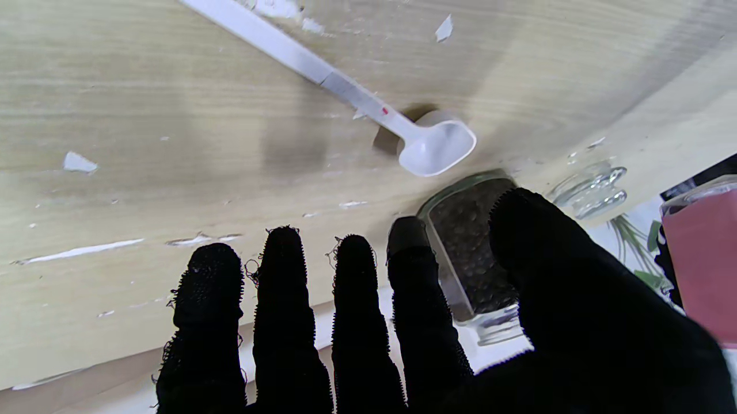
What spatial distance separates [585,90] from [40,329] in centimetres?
50.7

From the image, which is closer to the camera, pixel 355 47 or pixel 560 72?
pixel 355 47

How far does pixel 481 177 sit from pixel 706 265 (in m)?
0.163

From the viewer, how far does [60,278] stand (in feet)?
0.734

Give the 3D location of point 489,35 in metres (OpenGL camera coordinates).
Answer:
(0.063, 0.085, -0.157)

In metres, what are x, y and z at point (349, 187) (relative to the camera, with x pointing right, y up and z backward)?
(-0.011, 0.015, -0.245)

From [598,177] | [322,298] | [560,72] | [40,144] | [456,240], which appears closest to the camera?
[40,144]

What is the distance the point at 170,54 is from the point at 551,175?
15.40 inches

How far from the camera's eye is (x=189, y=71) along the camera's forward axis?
0.124 m

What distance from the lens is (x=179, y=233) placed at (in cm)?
22.5

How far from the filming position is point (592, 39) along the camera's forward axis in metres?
0.184

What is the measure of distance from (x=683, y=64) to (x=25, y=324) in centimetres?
58.6

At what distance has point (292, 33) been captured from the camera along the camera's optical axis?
12.4 cm

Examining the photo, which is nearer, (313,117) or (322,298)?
(313,117)

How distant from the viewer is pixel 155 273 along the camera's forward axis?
26.7 cm

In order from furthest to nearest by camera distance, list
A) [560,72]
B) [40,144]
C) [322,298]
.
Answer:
1. [322,298]
2. [560,72]
3. [40,144]

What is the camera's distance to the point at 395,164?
237 millimetres

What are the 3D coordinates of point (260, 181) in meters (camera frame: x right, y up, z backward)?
(-0.066, 0.016, -0.202)

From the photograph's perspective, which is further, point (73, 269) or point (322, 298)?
point (322, 298)

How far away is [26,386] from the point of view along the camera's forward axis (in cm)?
43.4

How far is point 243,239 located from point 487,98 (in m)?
0.214

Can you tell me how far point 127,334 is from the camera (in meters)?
0.380

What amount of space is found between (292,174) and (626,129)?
345 mm
